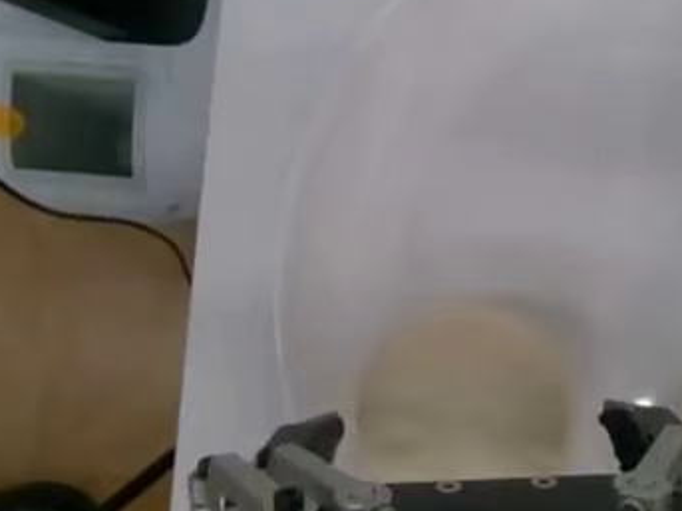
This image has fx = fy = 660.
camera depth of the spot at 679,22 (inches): 9
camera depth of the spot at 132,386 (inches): 42
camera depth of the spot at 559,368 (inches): 9
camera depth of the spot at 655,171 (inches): 9
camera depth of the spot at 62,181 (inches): 34
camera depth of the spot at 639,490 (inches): 6
